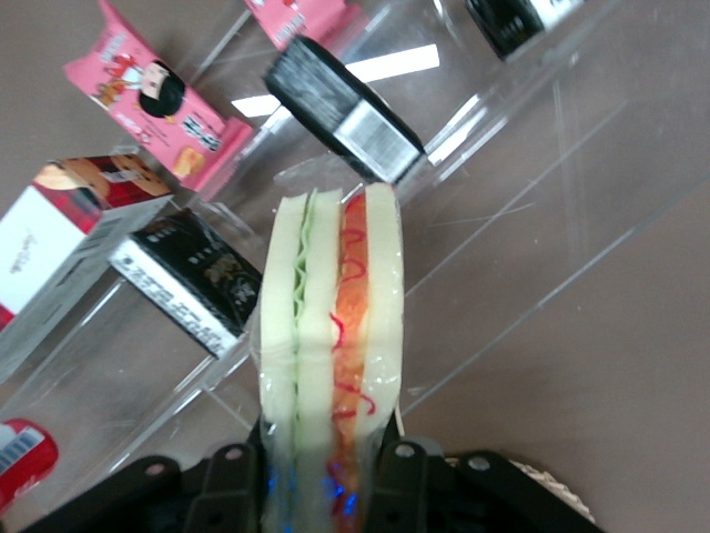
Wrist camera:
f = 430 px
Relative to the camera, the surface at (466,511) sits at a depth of ten centimetres.
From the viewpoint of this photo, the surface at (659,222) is thirty-two centimetres away.
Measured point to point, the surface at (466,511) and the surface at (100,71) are thirty centimetres apart.
